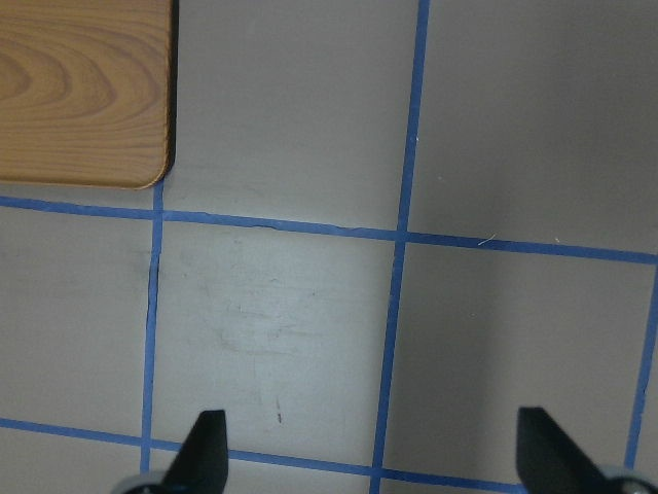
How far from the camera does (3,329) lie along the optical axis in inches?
19.52

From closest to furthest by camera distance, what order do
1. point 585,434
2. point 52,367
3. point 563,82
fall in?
point 563,82
point 585,434
point 52,367

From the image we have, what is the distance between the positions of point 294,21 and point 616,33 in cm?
29.0

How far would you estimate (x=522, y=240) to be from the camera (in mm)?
446

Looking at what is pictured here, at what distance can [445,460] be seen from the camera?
0.471m

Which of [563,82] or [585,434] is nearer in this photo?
[563,82]

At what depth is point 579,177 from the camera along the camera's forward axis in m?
0.436

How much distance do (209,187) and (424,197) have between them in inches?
8.18

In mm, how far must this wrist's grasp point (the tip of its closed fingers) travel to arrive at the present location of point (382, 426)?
337

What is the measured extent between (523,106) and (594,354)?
0.242 meters

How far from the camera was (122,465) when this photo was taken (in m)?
0.499

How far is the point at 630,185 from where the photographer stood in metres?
0.433

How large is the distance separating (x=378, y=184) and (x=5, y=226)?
1.255 feet

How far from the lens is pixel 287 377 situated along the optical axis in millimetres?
476

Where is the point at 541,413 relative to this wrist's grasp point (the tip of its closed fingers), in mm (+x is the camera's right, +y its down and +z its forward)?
(49, -10, -22)

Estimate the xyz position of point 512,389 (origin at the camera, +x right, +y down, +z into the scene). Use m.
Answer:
(0.173, 0.138, 0.459)

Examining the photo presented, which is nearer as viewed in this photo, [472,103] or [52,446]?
[472,103]

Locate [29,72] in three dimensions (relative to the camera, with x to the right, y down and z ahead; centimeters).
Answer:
(-30.0, -17.1, 46.6)

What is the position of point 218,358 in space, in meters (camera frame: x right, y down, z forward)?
(-0.116, 0.113, 0.480)

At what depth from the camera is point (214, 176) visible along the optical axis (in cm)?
46.3

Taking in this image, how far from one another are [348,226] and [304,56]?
0.165 metres

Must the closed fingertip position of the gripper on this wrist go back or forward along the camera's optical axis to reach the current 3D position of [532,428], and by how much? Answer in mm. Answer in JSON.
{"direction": "back", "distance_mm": 25}

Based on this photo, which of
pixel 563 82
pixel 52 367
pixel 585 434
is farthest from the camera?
pixel 52 367

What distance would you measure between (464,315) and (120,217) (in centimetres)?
35.1

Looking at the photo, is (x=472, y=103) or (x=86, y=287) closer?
(x=472, y=103)

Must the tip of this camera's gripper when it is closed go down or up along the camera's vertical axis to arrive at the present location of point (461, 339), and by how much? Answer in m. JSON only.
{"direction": "down", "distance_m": 0.031}

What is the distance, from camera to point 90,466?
1.646 ft
